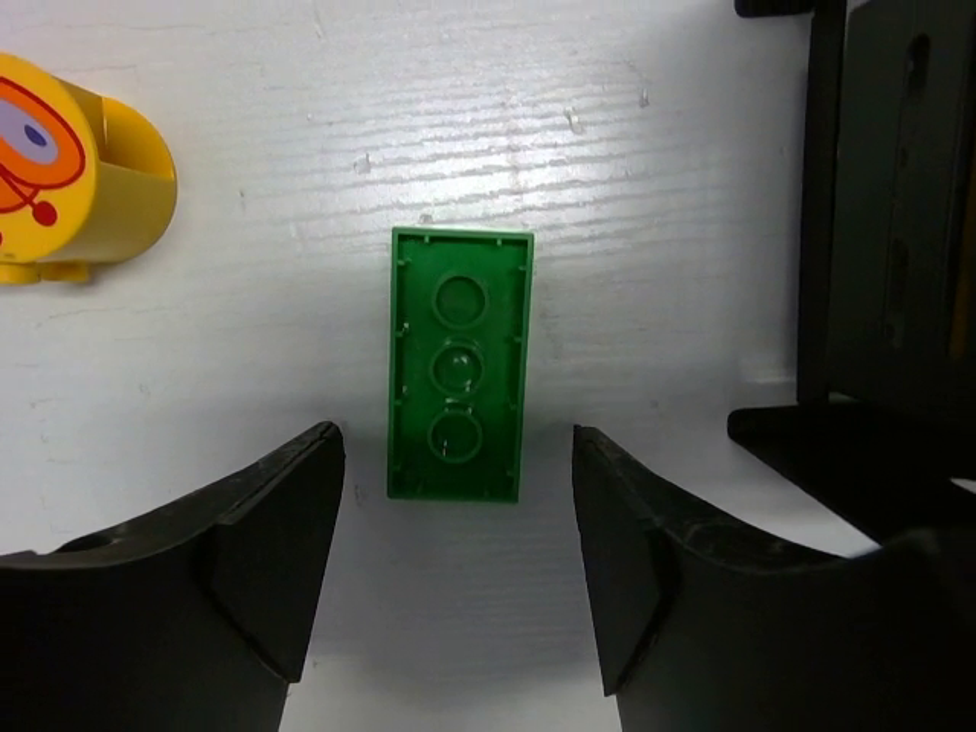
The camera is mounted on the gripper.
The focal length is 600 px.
**Question:** If something is placed just left of the yellow rounded lego at (69,168) in the picture, is it on the side of the yellow rounded lego at (69,168) that faces the green lego brick at (458,363)?
**Answer:** no

**Question:** If the picture loses rows of pixels from its bottom, does the yellow rounded lego at (69,168) outlast the green lego brick at (458,363)?
**Answer:** yes

**Question:** If things can only be pushed leftward in the camera's view, which of the green lego brick at (458,363) or the yellow rounded lego at (69,168) should be pushed to widen the gap between them?
**Answer:** the yellow rounded lego

